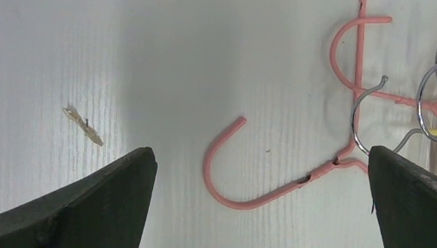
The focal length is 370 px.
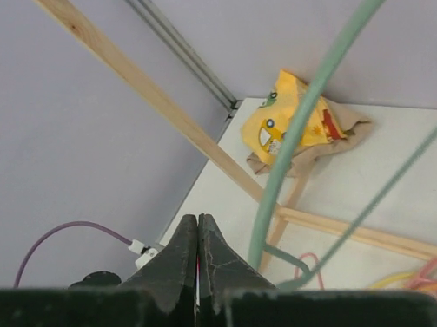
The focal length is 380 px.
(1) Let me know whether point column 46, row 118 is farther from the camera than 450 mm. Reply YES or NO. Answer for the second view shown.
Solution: YES
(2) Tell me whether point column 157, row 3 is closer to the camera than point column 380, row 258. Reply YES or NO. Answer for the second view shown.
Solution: NO
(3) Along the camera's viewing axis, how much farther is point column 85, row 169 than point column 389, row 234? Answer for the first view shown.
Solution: 119 mm
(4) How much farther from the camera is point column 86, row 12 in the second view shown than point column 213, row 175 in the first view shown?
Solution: 538 mm
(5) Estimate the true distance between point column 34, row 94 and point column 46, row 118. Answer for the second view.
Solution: 56 mm
